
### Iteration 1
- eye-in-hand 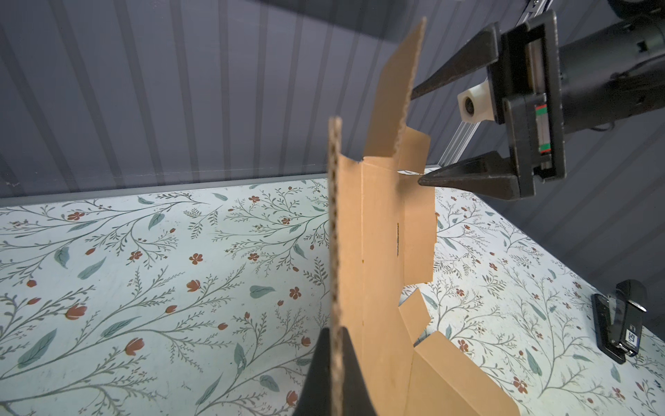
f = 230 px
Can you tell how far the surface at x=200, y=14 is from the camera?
31.6 cm

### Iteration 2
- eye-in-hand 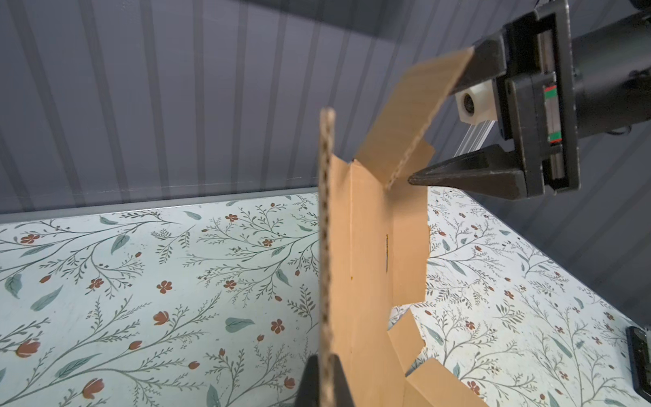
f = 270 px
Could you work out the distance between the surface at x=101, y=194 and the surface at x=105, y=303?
19.8 cm
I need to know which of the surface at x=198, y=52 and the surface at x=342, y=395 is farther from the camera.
the surface at x=198, y=52

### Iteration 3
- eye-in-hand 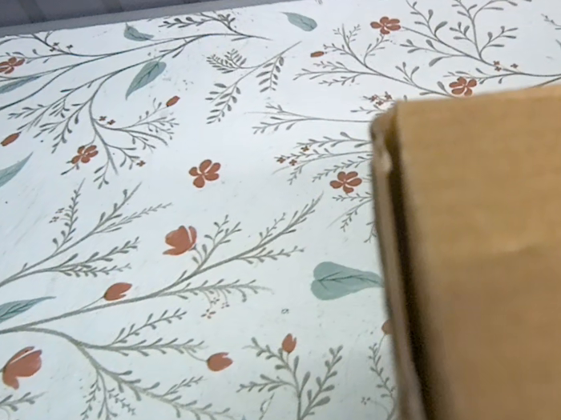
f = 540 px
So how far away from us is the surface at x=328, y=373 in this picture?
21.4 cm

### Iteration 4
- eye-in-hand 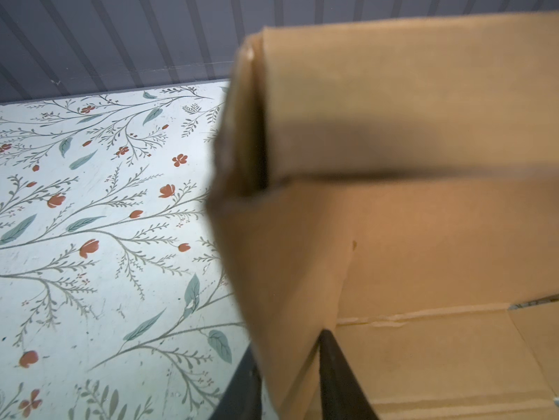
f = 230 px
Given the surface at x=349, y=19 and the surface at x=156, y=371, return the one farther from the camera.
the surface at x=349, y=19
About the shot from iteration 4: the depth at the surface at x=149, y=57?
35.2 cm
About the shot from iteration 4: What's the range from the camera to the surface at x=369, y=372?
13.3 cm
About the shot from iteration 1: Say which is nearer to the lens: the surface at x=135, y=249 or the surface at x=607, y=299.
the surface at x=135, y=249
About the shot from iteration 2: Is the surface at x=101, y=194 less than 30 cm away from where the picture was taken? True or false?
false
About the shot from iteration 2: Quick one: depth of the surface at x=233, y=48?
39.0 cm
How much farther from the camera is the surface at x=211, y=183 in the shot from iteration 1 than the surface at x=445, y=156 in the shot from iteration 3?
38.1 cm
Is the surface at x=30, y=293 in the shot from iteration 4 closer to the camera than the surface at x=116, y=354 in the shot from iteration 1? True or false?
true
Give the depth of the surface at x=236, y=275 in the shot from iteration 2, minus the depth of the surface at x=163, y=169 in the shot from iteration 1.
-5.7 cm
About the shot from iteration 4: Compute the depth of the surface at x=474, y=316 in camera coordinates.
14.4 cm
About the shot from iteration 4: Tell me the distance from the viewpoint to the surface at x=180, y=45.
34.3 cm
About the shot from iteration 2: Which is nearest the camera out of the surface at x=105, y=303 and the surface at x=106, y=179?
the surface at x=105, y=303
